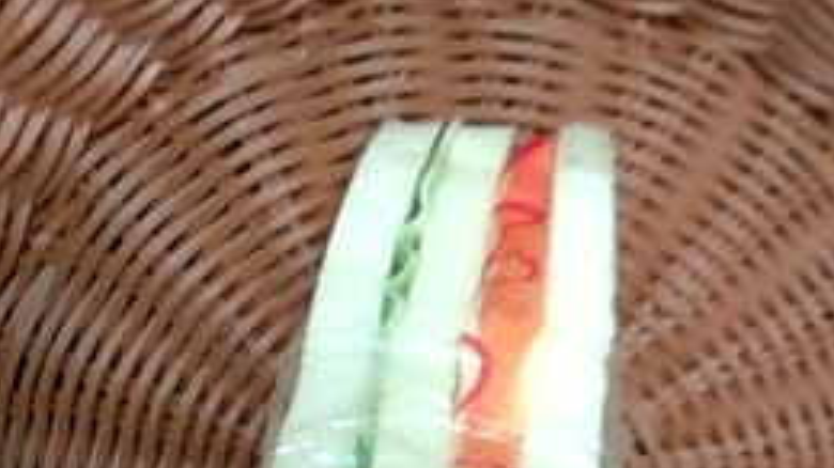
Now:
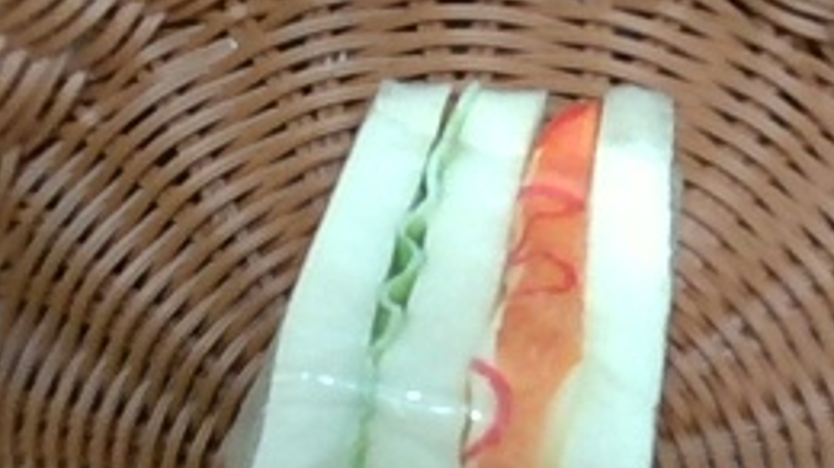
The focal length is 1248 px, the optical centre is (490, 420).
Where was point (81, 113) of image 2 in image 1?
[153, 100]
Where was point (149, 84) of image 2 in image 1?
[220, 81]
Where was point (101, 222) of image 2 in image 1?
[159, 202]
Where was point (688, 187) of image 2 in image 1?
[702, 223]
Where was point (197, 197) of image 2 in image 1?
[253, 188]
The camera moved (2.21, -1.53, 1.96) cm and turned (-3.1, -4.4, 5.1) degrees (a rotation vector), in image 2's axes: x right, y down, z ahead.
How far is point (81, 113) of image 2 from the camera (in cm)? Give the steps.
Match in image 1: (153, 100)
Lens distortion: small
With the camera's turn undone = (153, 100) rotated by (3.1, 4.4, -5.1) degrees = (220, 61)
Disparity in x = 220 − 81 = 139 px
Pixels from centre = 220 − 490 = -270 px
Depth = (focal length × move right − pixels from centre × move ahead) / disparity = (1248 × 2.21 − (-270) × 1.96) / 139 = (2758.08 − (-529.2)) / 139 = 3287.28 / 139 = 23.6 cm
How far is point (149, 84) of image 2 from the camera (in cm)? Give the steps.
Match in image 1: (220, 81)
Lens distortion: small
With the camera's turn undone = (220, 81) rotated by (3.1, 4.4, -5.1) degrees = (283, 34)
Disparity in x = 283 − 149 = 134 px
Pixels from centre = 283 − 490 = -207 px
Depth = (focal length × move right − pixels from centre × move ahead) / disparity = (1248 × 2.21 − (-207) × 1.96) / 134 = (2758.08 − (-405.72)) / 134 = 3163.8 / 134 = 23.6 cm
